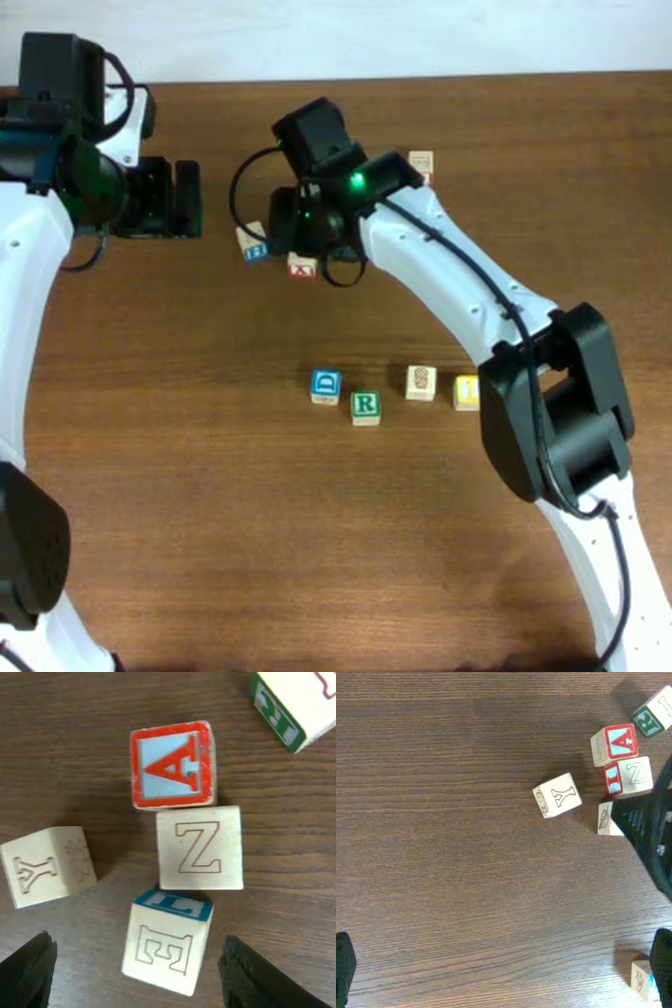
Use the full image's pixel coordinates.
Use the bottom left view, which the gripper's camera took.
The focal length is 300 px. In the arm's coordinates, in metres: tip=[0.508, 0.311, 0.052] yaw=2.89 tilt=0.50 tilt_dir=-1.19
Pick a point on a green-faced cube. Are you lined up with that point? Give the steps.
Green-faced cube: at (306, 699)
Going straight down, the gripper lands at: (154, 926)
Error right in the picture ≈ 0.052 m
Error up in the picture ≈ 0.080 m
Picture right, in the arm's axes = (cos(yaw), sin(yaw)) = (cos(2.89), sin(2.89)) = (-0.969, 0.249)
Picture up, in the arm's axes = (-sin(yaw), cos(yaw)) = (-0.249, -0.969)
Move = error right * picture right + error up * picture up = 0.052 * (-0.969, 0.249) + 0.080 * (-0.249, -0.969) = (-0.070, -0.065) m
Target = tip + move = (0.508, 0.311) + (-0.070, -0.065) = (0.438, 0.246) m
Distance to move = sqrt((-0.070)^2 + (-0.065)^2) = 0.096 m
Lined up (within 0.02 m)? 0.096 >= 0.02, so no
